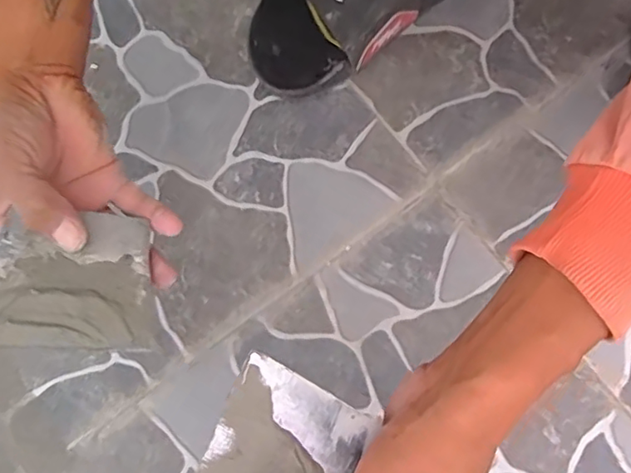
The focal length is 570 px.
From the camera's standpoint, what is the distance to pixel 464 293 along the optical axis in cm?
46.3

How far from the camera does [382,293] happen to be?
0.465 meters

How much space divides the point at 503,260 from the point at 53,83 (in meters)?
0.354

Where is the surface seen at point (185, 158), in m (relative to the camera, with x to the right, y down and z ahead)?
(-0.112, -0.068, 0.487)

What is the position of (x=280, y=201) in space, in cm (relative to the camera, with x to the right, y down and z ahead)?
(-3.0, -3.0, 48.2)

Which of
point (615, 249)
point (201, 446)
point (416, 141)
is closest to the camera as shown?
point (615, 249)

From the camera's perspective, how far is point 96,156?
1.138ft

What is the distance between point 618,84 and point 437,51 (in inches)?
6.26

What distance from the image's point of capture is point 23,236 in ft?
1.034

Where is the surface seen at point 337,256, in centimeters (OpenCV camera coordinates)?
(1.8, 1.6, 47.2)

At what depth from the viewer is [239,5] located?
0.524 meters

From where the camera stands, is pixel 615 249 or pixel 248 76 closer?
pixel 615 249

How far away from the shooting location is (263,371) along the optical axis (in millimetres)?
301

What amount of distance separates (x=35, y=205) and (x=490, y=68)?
1.295 feet

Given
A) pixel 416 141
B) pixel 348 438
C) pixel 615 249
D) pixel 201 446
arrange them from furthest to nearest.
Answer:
1. pixel 416 141
2. pixel 201 446
3. pixel 348 438
4. pixel 615 249

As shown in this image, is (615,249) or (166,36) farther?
(166,36)

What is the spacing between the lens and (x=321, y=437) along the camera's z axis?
0.300m

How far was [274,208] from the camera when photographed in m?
0.482

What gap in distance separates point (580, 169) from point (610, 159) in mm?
19

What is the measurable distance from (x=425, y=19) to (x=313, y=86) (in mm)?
125

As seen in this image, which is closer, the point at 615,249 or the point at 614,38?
the point at 615,249

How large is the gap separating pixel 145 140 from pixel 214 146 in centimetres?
6.1

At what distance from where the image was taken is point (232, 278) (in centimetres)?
46.7
